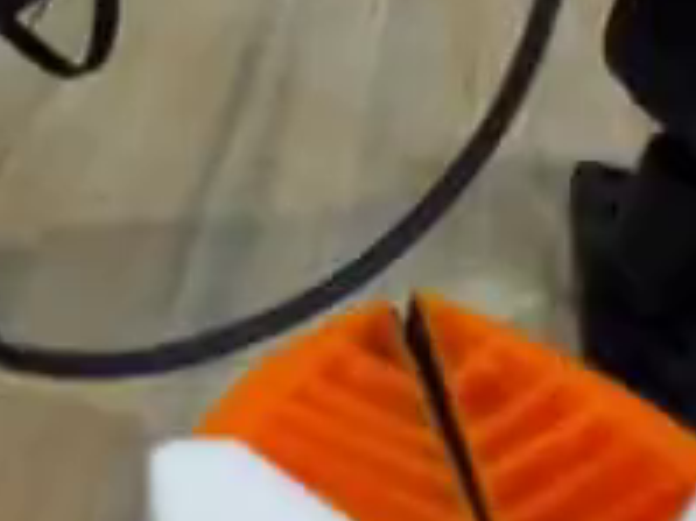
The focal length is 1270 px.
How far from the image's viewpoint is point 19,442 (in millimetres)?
395

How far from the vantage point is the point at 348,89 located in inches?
25.82

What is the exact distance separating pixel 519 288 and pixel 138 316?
0.530ft

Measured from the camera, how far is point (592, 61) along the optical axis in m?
0.746

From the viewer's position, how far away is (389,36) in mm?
721

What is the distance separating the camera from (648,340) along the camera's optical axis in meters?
0.497

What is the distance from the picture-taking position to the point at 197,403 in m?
0.432

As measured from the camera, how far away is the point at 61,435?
0.402 meters

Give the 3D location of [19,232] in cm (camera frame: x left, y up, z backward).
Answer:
(12.9, 1.1, -49.2)

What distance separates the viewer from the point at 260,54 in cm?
67.1

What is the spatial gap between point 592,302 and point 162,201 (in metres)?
0.175

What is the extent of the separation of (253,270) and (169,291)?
3.9cm

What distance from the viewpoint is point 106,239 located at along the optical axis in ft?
1.642

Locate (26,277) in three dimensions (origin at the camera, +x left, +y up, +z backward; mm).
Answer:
(120, -6, -467)

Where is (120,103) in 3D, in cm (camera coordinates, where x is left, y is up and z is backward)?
(10.7, 7.5, -59.7)

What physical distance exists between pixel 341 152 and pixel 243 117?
0.163ft
